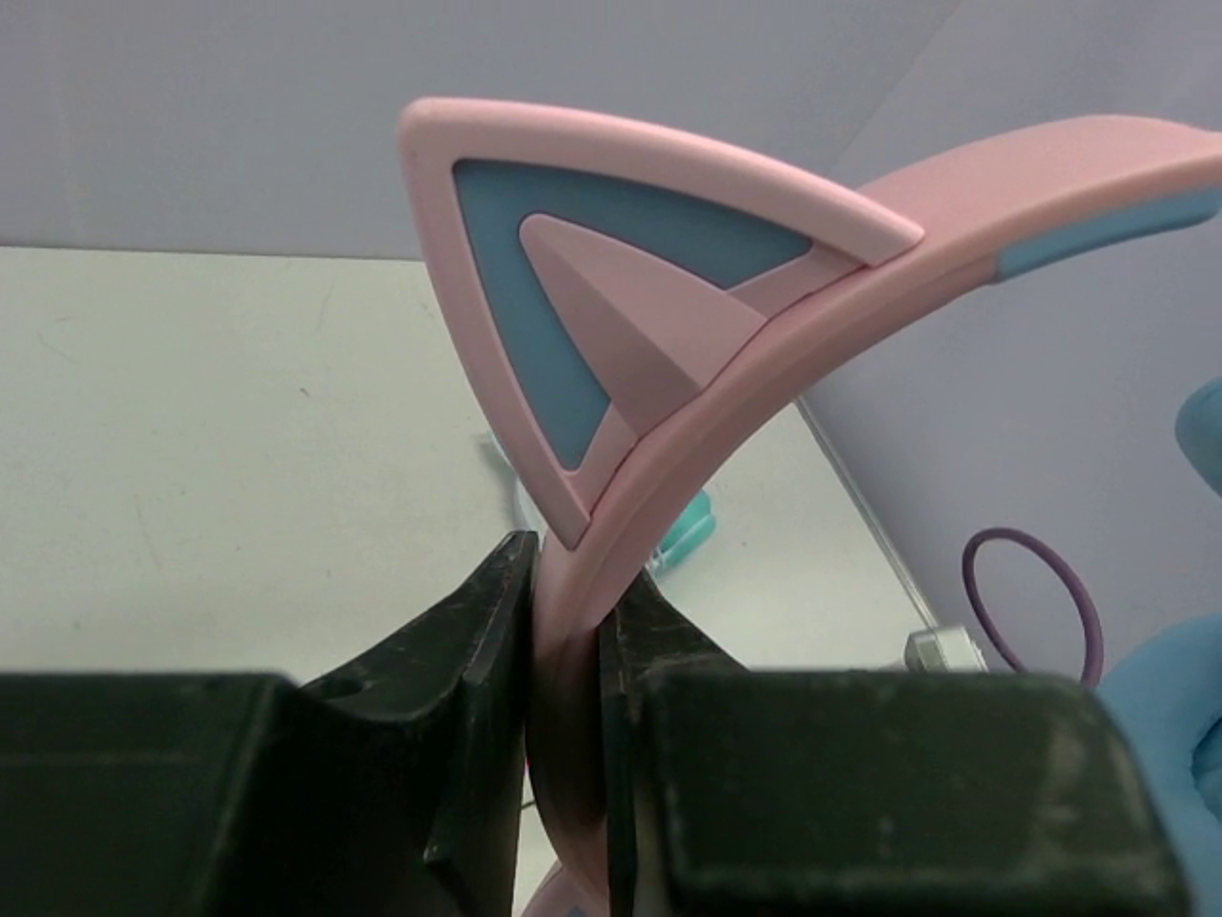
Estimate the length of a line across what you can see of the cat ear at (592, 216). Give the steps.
Actual size ~ 3.7 cm
Endpoints: (491, 101), (723, 365)
Apparent size = sqrt((723 - 491)**2 + (365 - 101)**2) = 351 px
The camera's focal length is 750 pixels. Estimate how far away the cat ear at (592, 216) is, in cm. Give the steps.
Distance from the camera = focal length * actual size / apparent size = 750 * 3.7 / 351 = 7.9 cm
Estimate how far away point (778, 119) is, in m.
0.858
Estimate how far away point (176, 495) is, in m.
0.578
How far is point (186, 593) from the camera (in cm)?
54.3
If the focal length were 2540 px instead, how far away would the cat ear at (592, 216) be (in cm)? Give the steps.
Distance from the camera = focal length * actual size / apparent size = 2540 * 3.7 / 351 = 26.8 cm
